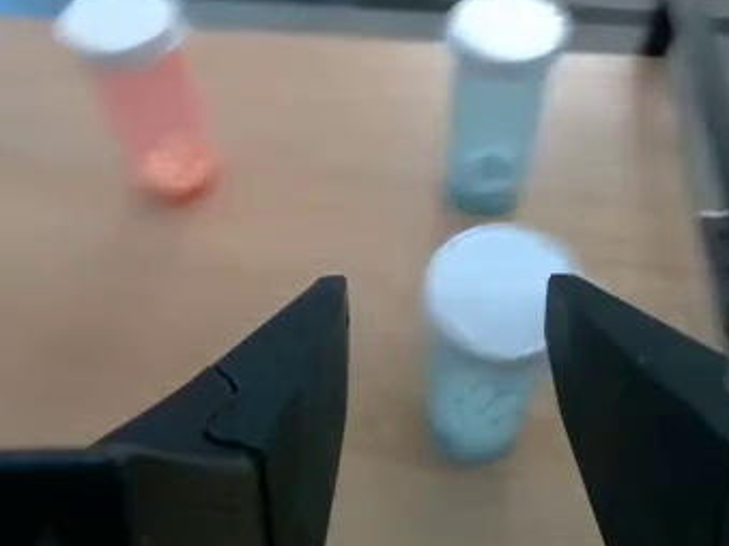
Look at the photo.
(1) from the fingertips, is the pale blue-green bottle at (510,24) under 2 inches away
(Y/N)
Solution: N
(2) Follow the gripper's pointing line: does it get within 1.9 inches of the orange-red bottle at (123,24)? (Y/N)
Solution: N
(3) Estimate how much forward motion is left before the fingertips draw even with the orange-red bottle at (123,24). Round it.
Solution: 3 inches
